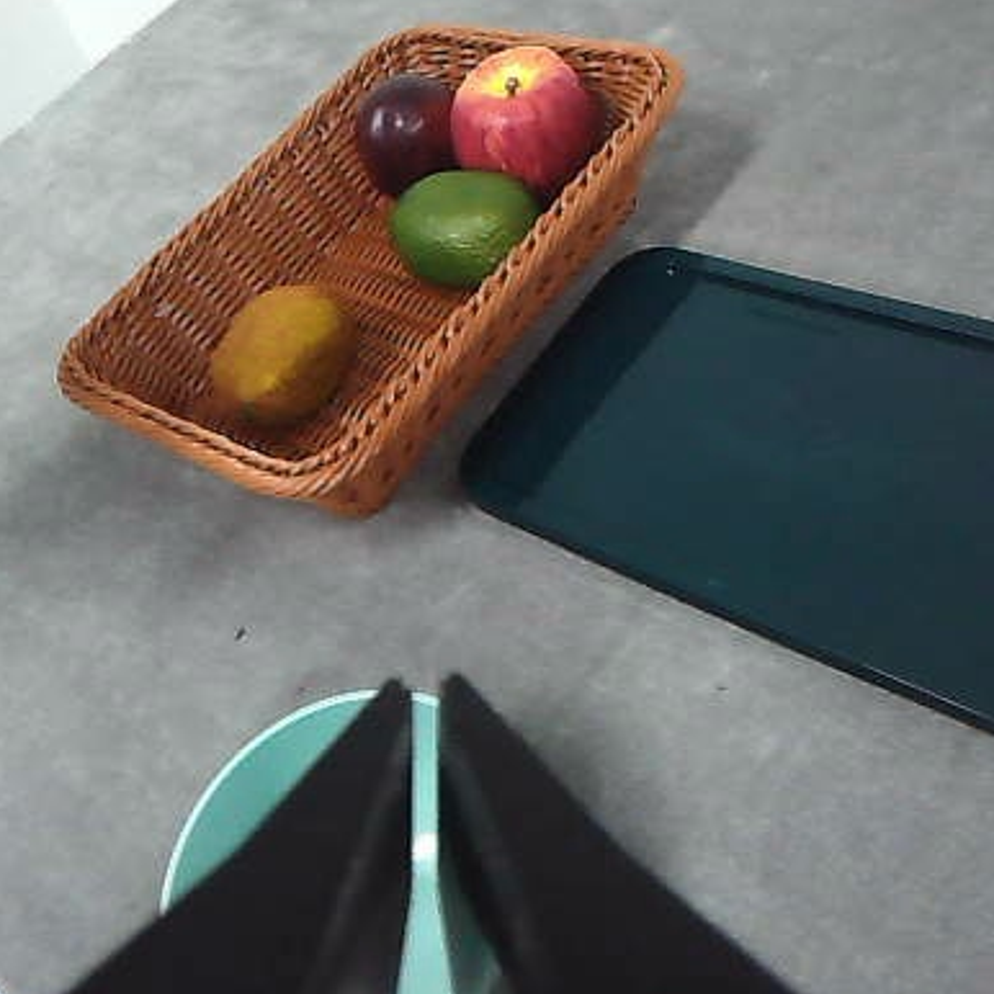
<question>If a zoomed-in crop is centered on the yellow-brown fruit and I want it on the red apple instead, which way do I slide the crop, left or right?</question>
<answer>right</answer>
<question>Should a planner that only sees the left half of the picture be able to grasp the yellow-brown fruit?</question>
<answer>yes</answer>
